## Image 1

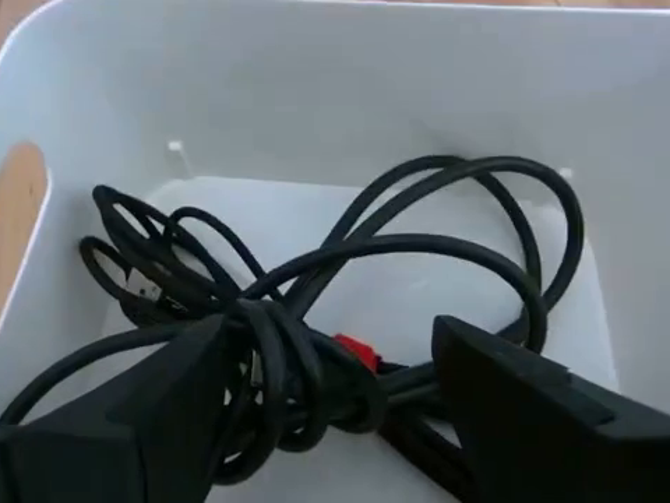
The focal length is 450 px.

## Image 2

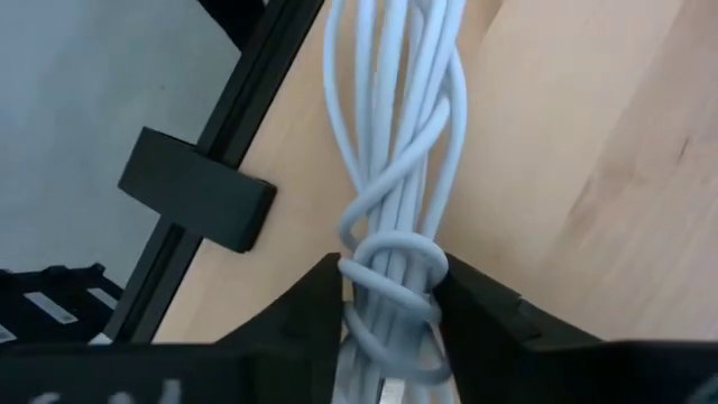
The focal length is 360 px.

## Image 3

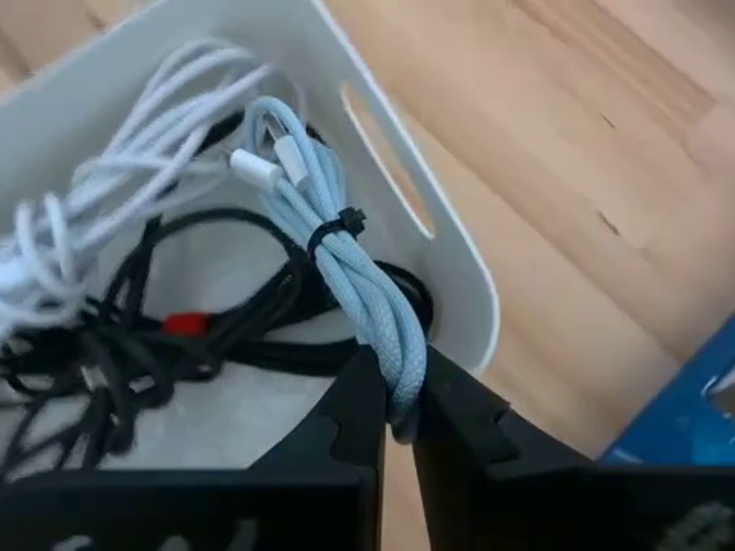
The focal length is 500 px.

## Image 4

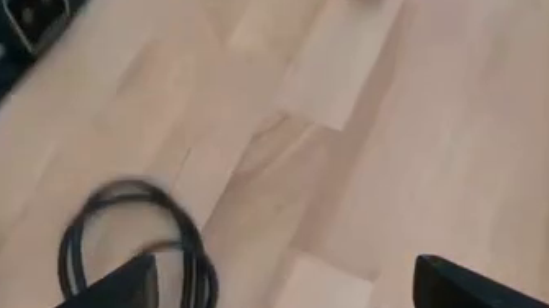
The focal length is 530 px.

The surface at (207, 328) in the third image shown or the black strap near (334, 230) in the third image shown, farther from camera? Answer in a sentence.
The surface at (207, 328) in the third image shown is the more distant one.

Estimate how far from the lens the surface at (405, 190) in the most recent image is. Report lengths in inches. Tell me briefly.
Somewhere near 11.7 in.

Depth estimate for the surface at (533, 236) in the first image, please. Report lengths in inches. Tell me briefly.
Approximately 7.4 in.

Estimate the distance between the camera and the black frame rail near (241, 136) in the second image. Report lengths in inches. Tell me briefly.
Close to 5.1 in.

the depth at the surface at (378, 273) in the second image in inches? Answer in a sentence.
It's roughly 3.5 in from the lens.

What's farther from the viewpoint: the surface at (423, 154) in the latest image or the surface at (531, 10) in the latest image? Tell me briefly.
The surface at (531, 10) in the latest image, I'd say.

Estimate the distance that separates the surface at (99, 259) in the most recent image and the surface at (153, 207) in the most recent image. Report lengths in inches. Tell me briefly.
approx 1.6 in

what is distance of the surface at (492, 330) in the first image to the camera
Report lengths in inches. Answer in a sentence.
The surface at (492, 330) in the first image sits about 6.7 in away.

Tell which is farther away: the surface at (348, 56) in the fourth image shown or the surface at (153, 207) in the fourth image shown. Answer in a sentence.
The surface at (348, 56) in the fourth image shown sits farther back.

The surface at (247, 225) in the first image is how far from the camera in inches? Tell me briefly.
Approximately 7.1 in.

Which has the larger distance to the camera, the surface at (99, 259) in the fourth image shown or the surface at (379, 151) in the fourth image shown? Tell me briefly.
The surface at (379, 151) in the fourth image shown.

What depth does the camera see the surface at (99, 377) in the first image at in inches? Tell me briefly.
Close to 6.2 in.

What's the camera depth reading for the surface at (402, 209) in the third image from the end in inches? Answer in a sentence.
Its depth is about 3.5 in.

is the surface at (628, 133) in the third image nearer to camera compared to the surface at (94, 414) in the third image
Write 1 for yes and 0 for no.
0

